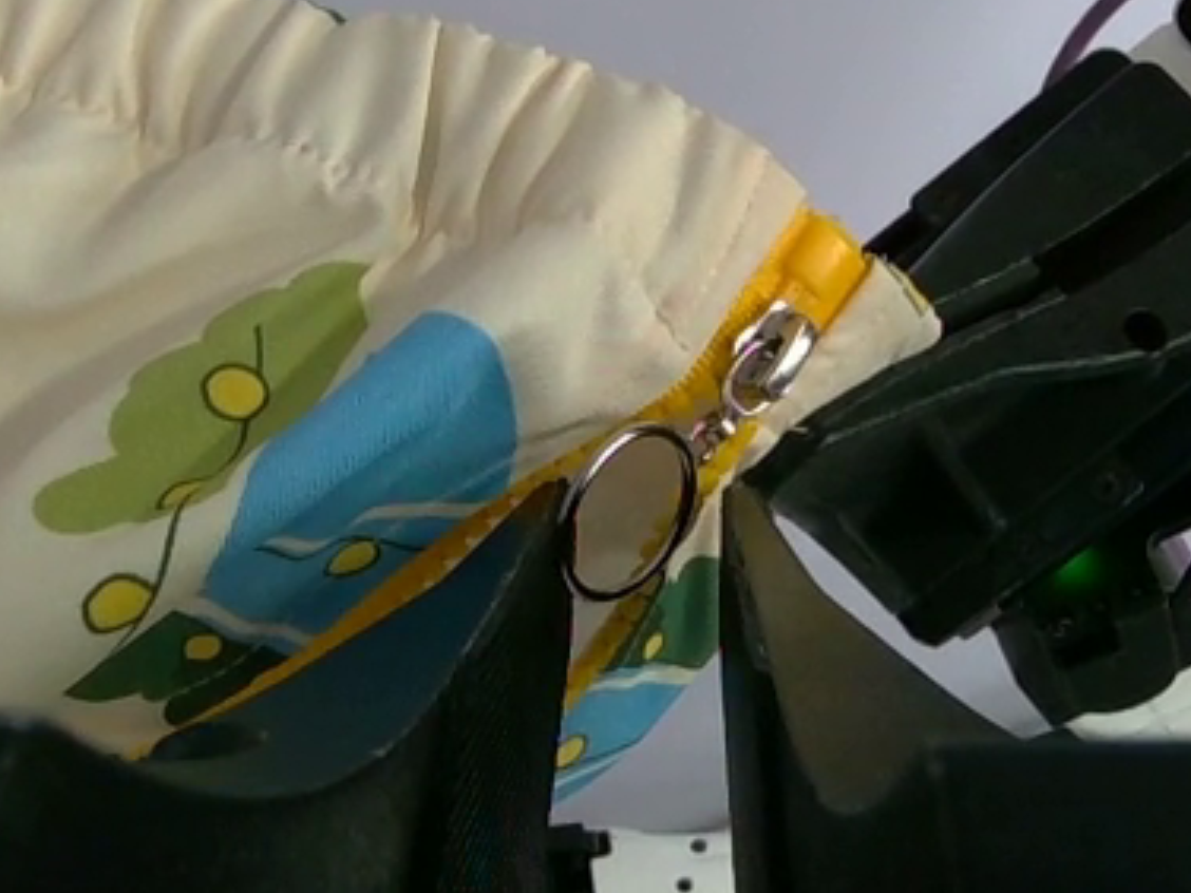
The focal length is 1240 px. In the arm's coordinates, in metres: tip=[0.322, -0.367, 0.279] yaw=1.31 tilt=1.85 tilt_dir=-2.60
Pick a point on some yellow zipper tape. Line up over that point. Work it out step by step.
Yellow zipper tape: at (815, 267)
Going straight down, the gripper lands at: (639, 509)
Gap right in the image ≈ -0.020 m, after correcting for the viewing angle (in raw pixels, the point is right of the landing spot)
Gap up in the image ≈ 0.007 m
Image right, in the arm's axes = (cos(yaw), sin(yaw)) = (cos(1.31), sin(1.31)) = (0.258, 0.966)
Image up, in the arm's axes = (-sin(yaw), cos(yaw)) = (-0.966, 0.258)
Move = gap right · image right + gap up · image up = -0.020 · (0.258, 0.966) + 0.007 · (-0.966, 0.258) = (-0.012, -0.018) m
New position = tip + move = (0.322, -0.367) + (-0.012, -0.018) = (0.310, -0.385) m
Distance to move = √((-0.012)² + (-0.018)²) = 0.022 m
Already lined up (within 0.02 m)? 0.022 ≥ 0.02, so no
